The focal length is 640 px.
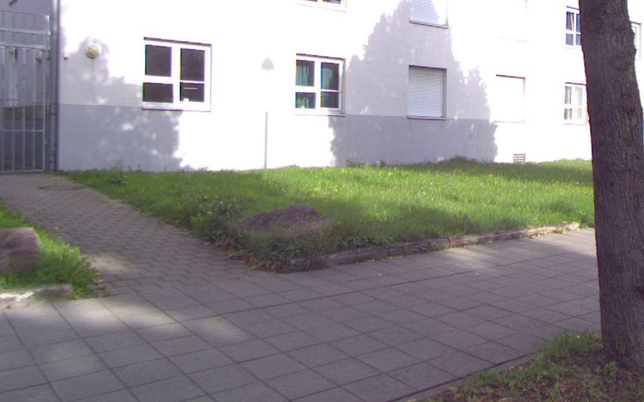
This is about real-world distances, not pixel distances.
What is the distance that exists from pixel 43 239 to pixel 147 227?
76.8 inches

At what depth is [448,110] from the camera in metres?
19.2

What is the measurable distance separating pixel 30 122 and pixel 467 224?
12.1 meters

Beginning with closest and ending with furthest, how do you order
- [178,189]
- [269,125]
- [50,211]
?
[50,211], [178,189], [269,125]

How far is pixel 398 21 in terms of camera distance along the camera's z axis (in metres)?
17.8

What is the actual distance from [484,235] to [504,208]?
6.62ft

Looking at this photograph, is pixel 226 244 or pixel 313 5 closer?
pixel 226 244

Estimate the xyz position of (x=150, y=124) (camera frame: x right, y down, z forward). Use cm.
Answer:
(-366, -162, 1447)

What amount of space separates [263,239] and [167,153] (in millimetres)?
8606

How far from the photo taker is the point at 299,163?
54.2 ft

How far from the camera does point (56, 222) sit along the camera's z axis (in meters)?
8.25

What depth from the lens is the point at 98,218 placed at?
28.3 feet

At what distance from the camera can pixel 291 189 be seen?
11.1m

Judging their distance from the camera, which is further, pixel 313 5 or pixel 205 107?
pixel 313 5

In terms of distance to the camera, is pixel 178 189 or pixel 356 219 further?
pixel 178 189

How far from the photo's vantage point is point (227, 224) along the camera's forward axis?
7.42 metres

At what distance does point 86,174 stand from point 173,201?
3.87 metres

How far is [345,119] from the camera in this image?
1719 centimetres

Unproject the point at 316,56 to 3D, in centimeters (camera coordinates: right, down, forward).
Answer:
(-13, -361, 1665)

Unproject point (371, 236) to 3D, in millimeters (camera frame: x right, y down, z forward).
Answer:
(533, 353, 6834)

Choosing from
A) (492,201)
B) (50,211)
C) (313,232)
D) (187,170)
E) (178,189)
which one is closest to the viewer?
(313,232)

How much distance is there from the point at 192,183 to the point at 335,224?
19.0 feet

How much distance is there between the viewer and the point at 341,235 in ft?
21.7
